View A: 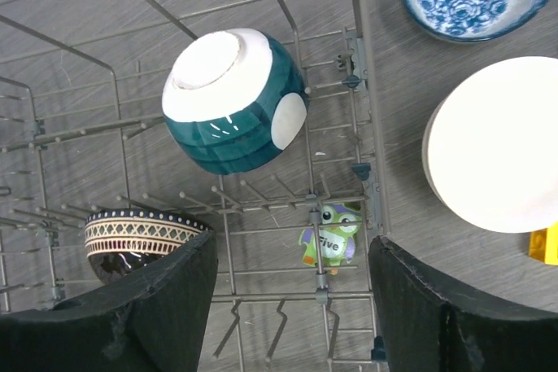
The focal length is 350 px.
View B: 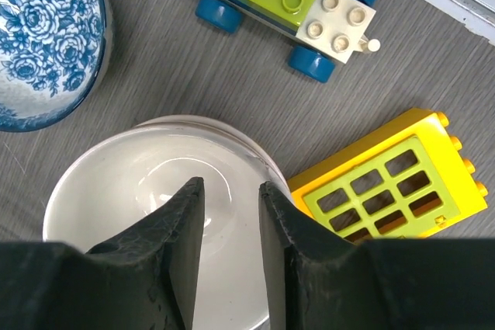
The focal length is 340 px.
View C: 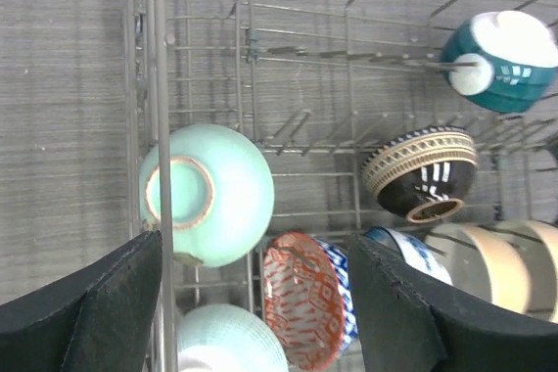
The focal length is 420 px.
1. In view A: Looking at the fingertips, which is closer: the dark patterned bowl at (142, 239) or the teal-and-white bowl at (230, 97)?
teal-and-white bowl
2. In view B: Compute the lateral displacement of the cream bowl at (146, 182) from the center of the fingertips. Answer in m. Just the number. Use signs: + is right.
-0.048
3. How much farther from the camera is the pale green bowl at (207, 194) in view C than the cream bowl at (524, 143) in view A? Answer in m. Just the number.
0.067
